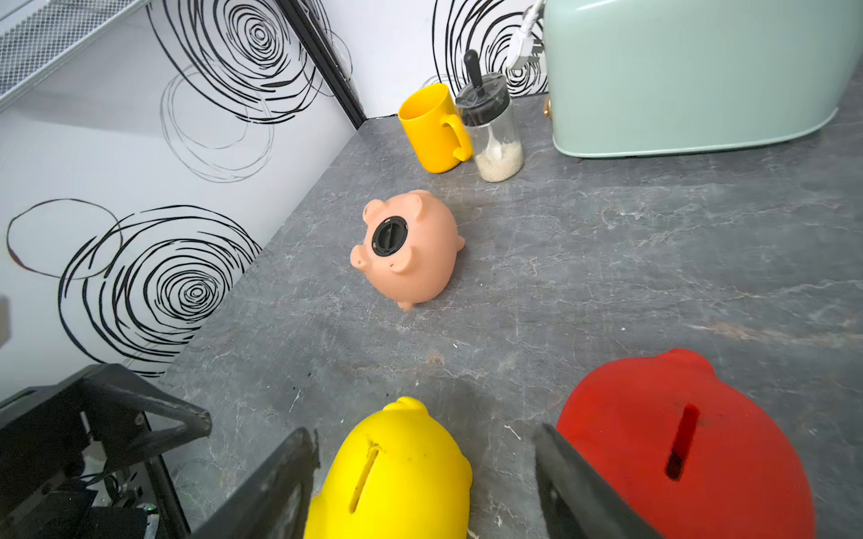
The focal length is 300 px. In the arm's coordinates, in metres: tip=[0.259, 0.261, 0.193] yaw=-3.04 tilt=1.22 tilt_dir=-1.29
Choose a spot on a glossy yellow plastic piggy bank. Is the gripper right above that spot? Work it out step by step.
Glossy yellow plastic piggy bank: at (397, 487)
Spot straight below the gripper: (531, 504)
Error right in the image ≈ -0.058 m
Error up in the image ≈ 0.001 m
Image right, in the arm's axes = (cos(yaw), sin(yaw)) = (cos(-3.04), sin(-3.04)) = (-0.995, -0.101)
Image up, in the arm's axes = (-sin(yaw), cos(yaw)) = (0.101, -0.995)
Move = error right × image right + error up × image up = -0.058 × (-0.995, -0.101) + 0.001 × (0.101, -0.995) = (0.058, 0.005) m
New position = tip + move = (0.259, 0.261) + (0.058, 0.005) = (0.317, 0.266) m
Distance to move = √(0.058² + 0.005²) = 0.058 m
Lined up (within 0.02 m)? 0.058 ≥ 0.02, so no
